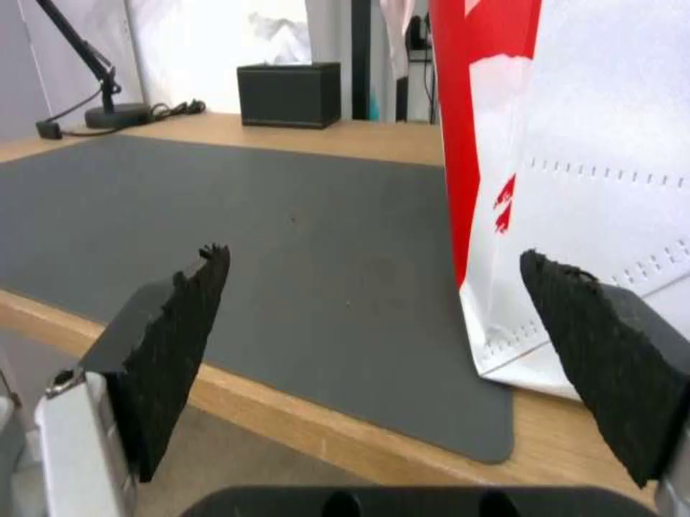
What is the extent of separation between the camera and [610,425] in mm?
91

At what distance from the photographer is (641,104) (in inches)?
6.14

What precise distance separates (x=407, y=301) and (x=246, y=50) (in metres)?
0.794

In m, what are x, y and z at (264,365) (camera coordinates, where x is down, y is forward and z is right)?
(0.055, 0.242, -0.057)

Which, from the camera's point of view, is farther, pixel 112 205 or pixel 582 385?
pixel 112 205

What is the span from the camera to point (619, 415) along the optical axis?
0.088m

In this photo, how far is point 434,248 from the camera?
0.350 m

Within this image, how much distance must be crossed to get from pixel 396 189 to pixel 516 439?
322 millimetres

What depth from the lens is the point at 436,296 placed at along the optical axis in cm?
29.0

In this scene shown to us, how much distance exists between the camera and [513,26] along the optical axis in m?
0.173

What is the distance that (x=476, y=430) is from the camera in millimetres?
196

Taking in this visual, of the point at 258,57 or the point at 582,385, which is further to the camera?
the point at 258,57

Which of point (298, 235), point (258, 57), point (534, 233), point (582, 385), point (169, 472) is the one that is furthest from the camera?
point (169, 472)

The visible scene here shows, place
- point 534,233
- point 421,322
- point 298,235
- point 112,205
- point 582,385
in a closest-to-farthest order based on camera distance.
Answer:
point 582,385 < point 534,233 < point 421,322 < point 298,235 < point 112,205

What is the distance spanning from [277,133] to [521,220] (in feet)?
2.063

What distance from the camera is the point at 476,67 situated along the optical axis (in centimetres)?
19.5

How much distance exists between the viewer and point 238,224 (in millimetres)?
415

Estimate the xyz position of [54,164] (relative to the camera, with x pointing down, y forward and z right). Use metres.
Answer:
(-0.128, 0.618, -0.519)

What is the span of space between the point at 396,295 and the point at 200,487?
3.563ft

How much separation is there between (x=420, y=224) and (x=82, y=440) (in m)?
0.360

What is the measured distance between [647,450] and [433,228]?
0.308 m

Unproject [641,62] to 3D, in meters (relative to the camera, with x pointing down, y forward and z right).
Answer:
(-0.065, 0.152, 0.129)

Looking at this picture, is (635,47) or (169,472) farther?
(169,472)
